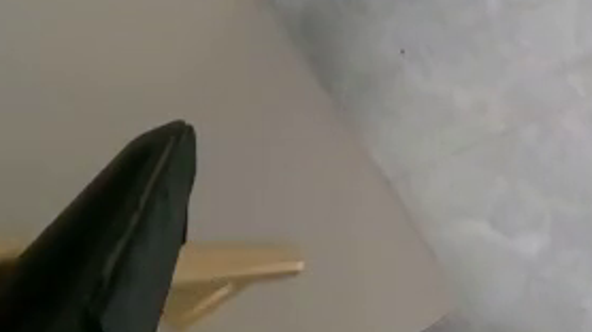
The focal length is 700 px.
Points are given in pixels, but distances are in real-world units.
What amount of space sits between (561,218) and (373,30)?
0.998 ft

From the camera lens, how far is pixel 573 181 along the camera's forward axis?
714 millimetres

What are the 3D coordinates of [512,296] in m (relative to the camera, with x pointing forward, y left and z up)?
(0.722, -0.231, -0.141)

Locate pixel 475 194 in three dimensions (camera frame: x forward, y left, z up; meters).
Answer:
(0.751, -0.199, -0.032)

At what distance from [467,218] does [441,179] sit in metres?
0.052

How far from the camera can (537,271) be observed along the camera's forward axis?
71.6cm

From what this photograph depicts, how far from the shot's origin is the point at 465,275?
0.747 metres

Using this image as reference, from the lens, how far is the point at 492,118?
75.4 centimetres

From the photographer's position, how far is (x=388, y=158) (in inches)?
31.30

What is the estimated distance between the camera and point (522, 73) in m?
0.746

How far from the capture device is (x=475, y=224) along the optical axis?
0.747m

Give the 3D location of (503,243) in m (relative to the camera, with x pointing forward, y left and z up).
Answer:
(0.732, -0.224, -0.085)

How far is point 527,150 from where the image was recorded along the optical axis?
73.7 centimetres

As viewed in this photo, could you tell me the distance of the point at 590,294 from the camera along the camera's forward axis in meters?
0.697
